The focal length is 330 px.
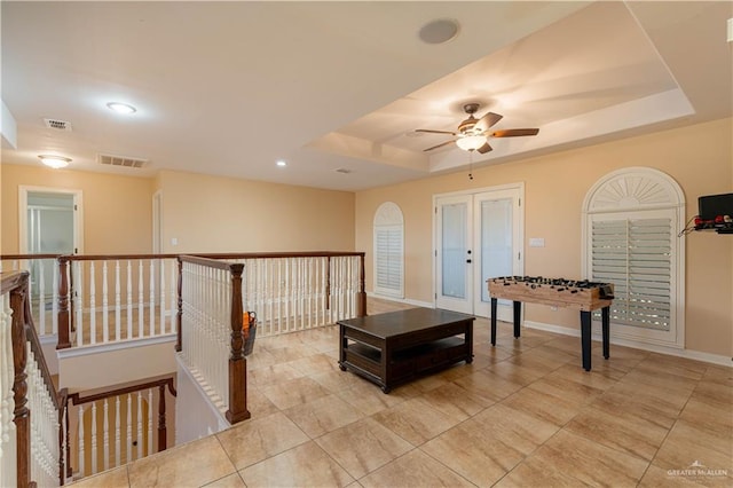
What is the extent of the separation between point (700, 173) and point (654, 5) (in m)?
2.78

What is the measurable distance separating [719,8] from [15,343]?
163 inches

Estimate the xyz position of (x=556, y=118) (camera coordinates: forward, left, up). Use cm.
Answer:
(418, -238, 157)

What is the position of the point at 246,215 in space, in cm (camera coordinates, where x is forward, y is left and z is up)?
(652, 234, 55)

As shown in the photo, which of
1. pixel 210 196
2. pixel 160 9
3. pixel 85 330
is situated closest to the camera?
pixel 160 9

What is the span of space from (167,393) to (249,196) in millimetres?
3605

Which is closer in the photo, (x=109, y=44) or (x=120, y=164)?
(x=109, y=44)

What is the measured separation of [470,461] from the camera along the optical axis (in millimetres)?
2008

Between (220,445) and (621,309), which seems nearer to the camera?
(220,445)

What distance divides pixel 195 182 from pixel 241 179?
0.82 meters

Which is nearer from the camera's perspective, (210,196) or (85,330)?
(85,330)

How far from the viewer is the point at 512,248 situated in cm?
525

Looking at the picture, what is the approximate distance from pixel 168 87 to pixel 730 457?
469 cm

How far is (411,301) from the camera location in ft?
22.4

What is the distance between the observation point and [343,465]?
6.47 feet

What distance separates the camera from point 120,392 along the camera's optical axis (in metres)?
4.01

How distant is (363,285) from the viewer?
5117 millimetres

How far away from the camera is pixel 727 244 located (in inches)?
137

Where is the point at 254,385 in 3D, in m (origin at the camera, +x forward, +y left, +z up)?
(3.04, 1.02, -1.29)

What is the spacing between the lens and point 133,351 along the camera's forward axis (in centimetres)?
397

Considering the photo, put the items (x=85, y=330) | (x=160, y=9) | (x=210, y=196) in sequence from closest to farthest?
1. (x=160, y=9)
2. (x=85, y=330)
3. (x=210, y=196)

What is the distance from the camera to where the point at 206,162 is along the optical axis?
517 centimetres

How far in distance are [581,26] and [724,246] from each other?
2.98 m
